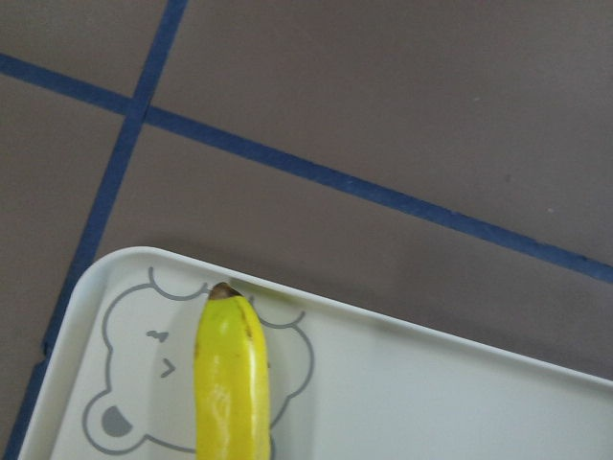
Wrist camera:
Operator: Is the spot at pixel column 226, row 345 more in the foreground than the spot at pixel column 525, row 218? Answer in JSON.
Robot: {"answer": true}
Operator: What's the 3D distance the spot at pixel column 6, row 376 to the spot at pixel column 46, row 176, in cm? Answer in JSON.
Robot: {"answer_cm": 10.5}
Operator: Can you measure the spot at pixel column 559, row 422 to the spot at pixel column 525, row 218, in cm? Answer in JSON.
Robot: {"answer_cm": 11.8}
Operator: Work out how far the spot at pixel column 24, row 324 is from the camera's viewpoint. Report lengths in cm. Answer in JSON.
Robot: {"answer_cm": 22.9}
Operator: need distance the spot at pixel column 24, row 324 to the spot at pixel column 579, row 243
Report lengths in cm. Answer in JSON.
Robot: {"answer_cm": 30.8}
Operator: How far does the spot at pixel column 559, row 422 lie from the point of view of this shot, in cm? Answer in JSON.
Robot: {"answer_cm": 25.4}
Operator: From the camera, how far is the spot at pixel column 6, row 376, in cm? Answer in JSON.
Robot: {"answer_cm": 22.8}
